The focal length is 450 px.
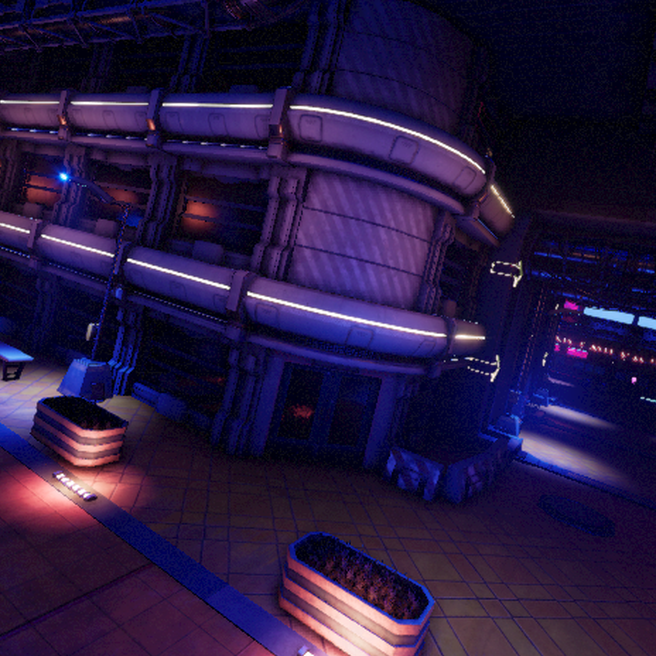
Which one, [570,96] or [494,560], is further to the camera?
[570,96]

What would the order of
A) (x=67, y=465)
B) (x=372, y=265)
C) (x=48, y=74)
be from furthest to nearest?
(x=48, y=74)
(x=372, y=265)
(x=67, y=465)

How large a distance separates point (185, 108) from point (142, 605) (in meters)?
11.8

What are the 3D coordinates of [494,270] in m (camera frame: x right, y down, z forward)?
(6.42, -2.24, 16.81)

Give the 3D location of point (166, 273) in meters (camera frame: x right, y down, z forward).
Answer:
(-4.44, -1.57, 12.89)

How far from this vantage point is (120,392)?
14950mm

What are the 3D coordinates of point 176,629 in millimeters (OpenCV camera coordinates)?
(-1989, 3986, 6543)

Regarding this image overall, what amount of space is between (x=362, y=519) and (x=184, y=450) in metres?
4.81

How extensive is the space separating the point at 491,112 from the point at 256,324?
1087 cm

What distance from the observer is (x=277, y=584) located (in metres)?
7.77

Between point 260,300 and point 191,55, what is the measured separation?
29.4 feet

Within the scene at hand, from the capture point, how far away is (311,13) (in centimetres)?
1138

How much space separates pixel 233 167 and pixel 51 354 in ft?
33.2

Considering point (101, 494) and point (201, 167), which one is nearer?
point (101, 494)

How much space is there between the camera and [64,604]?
6.63 m

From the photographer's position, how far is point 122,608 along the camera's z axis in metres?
6.73

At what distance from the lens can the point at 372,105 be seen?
10.5 m

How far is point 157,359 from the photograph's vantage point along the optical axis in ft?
48.7

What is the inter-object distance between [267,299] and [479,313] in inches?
372

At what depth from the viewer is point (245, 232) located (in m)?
13.1

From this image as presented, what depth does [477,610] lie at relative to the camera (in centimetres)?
808

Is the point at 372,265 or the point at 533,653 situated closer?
the point at 533,653

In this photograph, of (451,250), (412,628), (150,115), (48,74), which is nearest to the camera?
(412,628)
